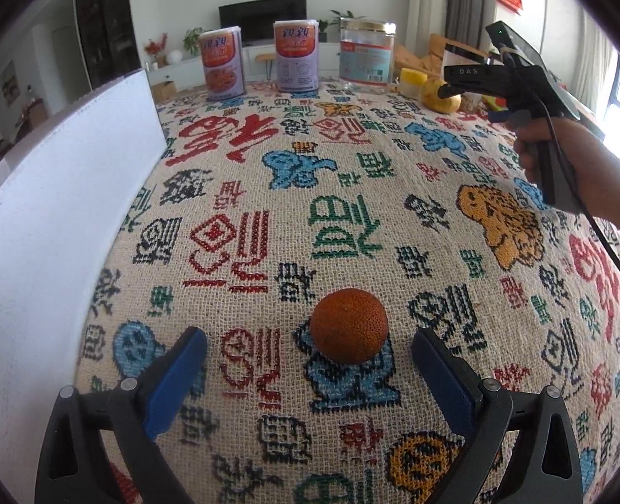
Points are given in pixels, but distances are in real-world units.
Report the point-to-point distance between pixel (94,321) and pixel (148,381).
About 96 mm

Depth estimate for pixel (94,321), please.
About 111 mm

Is the gap between the camera and pixel (481,287) smaller than 51 mm? Yes or no?
No

Report the depth value at pixel (247,222).
About 159 mm

What is the range offset of pixel (467,220) behind pixel (282,398)?
About 66 mm

What is the depth value of pixel (148,381)?
About 62 mm

